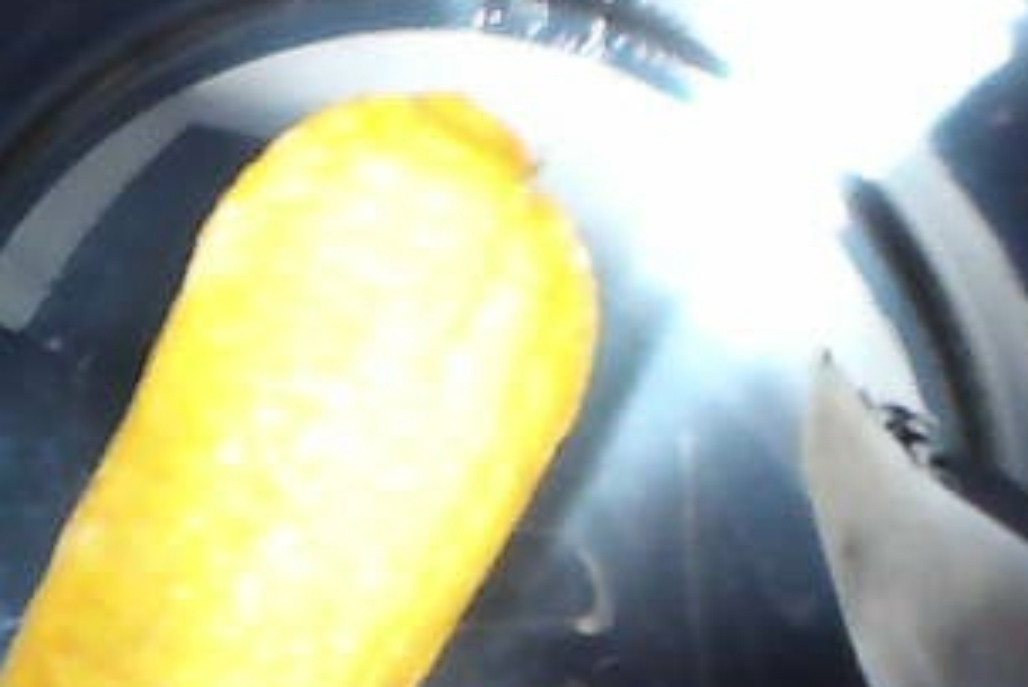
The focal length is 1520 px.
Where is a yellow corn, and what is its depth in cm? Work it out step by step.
Pixel: (360, 390)
Edge pixels: (88, 491), (431, 661)
Apparent span = sqrt((431 - 88)^2 + (661 - 491)^2) = 383 px
True span ≈ 3.5 cm
Distance from the camera = focal length * true span / apparent span = 1520 * 3.5 / 383 = 13.9 cm
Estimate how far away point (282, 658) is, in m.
0.134
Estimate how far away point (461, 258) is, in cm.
13.9
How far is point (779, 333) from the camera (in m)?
0.200
